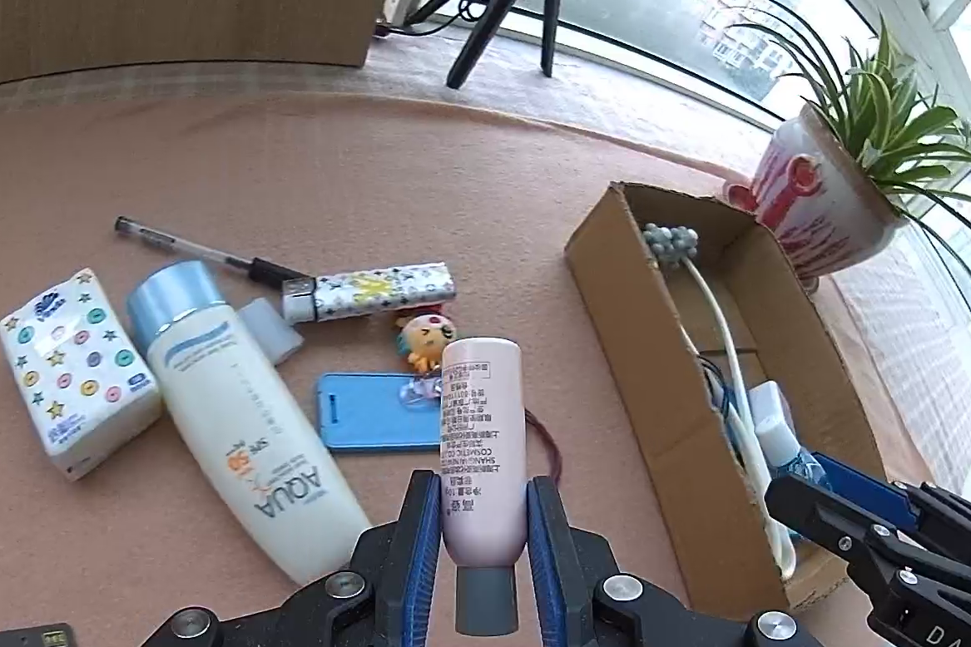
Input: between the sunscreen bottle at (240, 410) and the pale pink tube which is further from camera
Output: sunscreen bottle
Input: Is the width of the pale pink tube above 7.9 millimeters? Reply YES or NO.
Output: YES
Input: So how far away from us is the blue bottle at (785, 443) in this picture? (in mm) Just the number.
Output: 275
